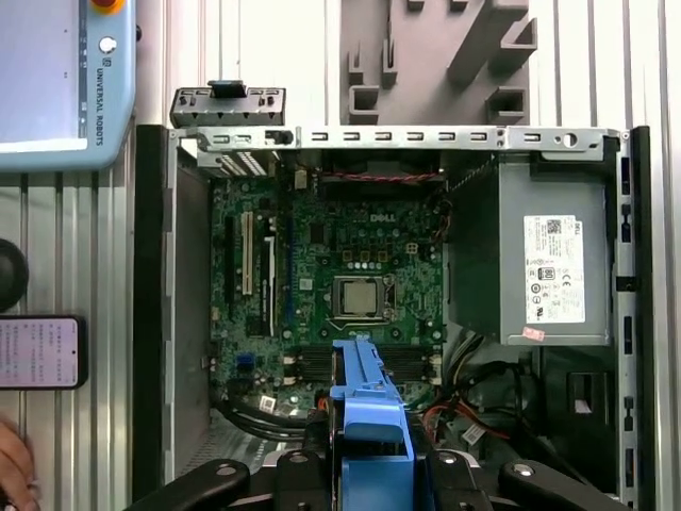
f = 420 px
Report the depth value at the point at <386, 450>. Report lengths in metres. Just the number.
0.12
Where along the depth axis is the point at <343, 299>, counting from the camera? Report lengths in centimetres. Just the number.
44
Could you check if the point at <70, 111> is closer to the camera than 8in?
nope
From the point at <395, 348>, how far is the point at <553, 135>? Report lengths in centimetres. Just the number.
25
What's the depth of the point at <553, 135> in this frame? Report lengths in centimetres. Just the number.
29
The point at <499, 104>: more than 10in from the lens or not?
yep
